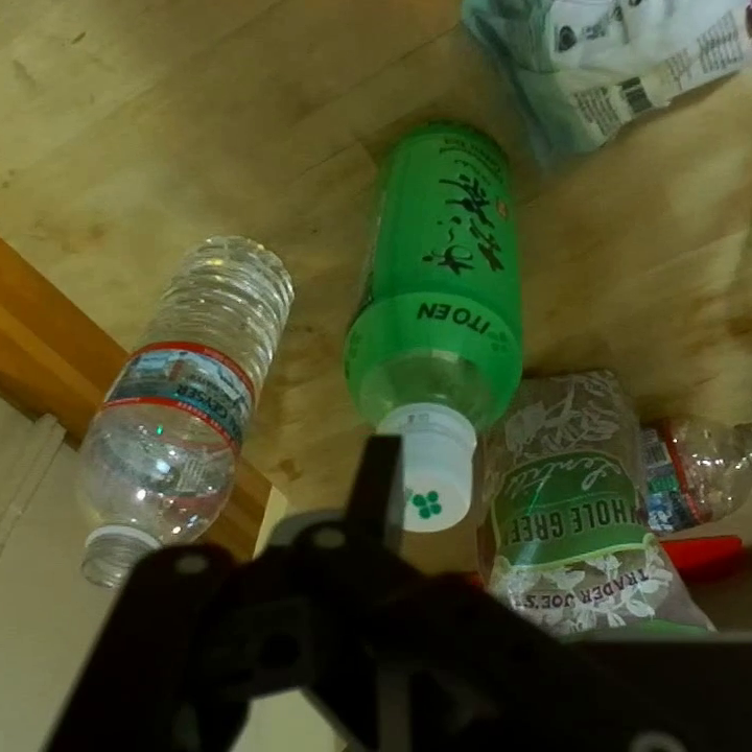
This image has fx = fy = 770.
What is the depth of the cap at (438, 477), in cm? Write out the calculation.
Actual span ~ 3.9 cm
Opposite edges: (420, 403), (451, 527)
Apparent span = sqrt((451 - 420)**2 + (527 - 403)**2) = 128 px
Depth = focal length * actual span / apparent span = 770 * 3.9 / 128 = 23.5 cm
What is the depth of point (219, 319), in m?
0.356
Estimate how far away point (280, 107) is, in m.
0.365
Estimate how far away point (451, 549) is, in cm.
59.2
